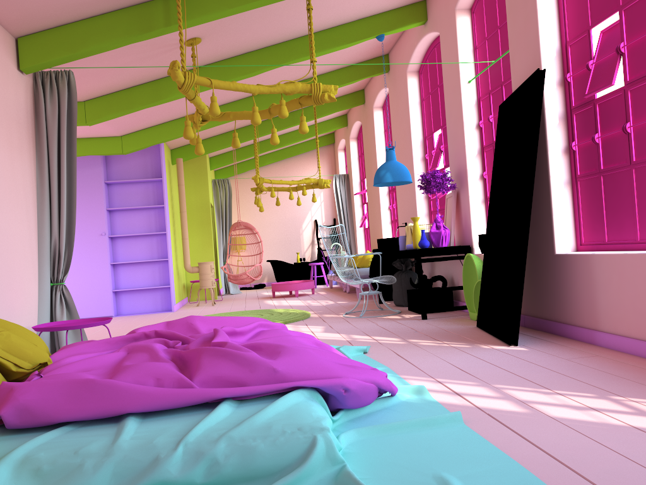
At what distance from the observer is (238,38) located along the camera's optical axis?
6627mm

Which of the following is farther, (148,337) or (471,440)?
(148,337)

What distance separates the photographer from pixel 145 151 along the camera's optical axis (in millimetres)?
9961

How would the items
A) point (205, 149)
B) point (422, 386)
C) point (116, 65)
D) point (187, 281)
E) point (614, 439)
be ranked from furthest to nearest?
point (187, 281), point (205, 149), point (116, 65), point (422, 386), point (614, 439)

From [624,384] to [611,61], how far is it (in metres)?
2.44

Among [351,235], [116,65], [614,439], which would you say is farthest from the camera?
[351,235]

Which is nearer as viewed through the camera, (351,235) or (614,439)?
(614,439)

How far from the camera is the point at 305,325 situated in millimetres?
6715

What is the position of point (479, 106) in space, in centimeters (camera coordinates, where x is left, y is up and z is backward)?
(-184, 167, -656)

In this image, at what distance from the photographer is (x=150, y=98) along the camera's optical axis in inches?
276

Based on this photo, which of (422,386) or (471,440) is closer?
(471,440)

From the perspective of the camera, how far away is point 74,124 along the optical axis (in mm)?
5267

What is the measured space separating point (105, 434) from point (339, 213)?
11.8 metres

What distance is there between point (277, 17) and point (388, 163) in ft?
7.46

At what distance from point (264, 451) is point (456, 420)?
3.39ft

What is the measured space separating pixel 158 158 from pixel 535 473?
29.8 feet

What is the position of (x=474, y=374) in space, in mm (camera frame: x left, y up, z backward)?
(-989, -820, -3647)

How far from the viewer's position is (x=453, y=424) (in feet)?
8.76

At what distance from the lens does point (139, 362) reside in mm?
2845

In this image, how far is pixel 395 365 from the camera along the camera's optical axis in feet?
13.4

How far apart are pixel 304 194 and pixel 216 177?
495cm

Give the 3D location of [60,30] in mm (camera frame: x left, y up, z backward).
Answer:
(2316, 1927, -4943)

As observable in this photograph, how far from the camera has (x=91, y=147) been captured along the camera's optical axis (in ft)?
29.0
